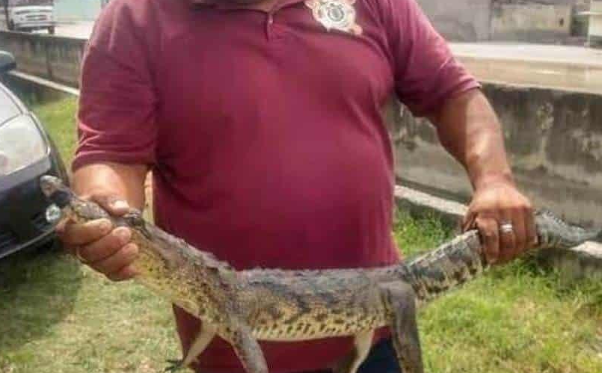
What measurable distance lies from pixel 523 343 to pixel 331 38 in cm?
221

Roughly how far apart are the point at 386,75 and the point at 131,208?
745mm

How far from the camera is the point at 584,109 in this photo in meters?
5.22

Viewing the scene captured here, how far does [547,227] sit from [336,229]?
689 millimetres

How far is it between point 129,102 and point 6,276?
10.4 ft

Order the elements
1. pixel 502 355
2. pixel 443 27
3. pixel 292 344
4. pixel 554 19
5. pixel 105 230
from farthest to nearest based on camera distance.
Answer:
pixel 443 27 > pixel 554 19 > pixel 502 355 > pixel 292 344 > pixel 105 230

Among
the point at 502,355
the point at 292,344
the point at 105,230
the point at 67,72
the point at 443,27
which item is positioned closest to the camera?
the point at 105,230

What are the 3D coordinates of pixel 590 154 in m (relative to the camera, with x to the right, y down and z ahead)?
(2.20, -0.24, 5.29)

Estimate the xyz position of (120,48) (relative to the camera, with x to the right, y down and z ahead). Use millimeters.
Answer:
(-423, -323, 1633)

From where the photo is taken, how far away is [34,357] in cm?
353

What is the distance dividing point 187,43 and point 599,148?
4.37m

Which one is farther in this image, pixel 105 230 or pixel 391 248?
pixel 391 248

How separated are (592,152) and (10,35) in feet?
47.6

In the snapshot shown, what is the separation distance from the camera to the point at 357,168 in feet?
5.80

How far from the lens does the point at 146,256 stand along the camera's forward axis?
153cm

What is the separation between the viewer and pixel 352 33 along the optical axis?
1751mm

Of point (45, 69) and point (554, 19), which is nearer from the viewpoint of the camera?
point (45, 69)

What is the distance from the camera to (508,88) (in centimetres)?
586

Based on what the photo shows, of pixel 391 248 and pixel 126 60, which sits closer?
pixel 126 60

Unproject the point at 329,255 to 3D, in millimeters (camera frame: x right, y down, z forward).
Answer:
(74, 179, 1822)

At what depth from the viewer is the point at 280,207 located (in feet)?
5.58

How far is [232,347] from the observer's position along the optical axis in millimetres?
1770

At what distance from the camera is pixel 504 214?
1737 mm
